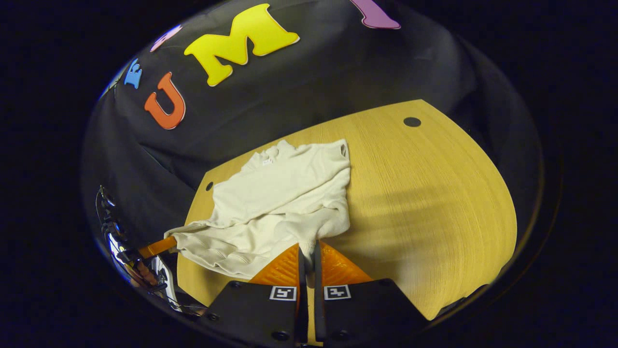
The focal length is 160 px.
Which is the closer of the two, the spot at pixel x=233, y=196 or the spot at pixel x=303, y=123?
A. the spot at pixel x=303, y=123 B. the spot at pixel x=233, y=196
Answer: B
Which is the closer of the two, the spot at pixel x=270, y=87 or the spot at pixel x=255, y=143?
A. the spot at pixel x=255, y=143 B. the spot at pixel x=270, y=87
Answer: B
Which is the closer of the two, the spot at pixel x=179, y=172 or the spot at pixel x=304, y=127?
A. the spot at pixel x=179, y=172 B. the spot at pixel x=304, y=127
Answer: B
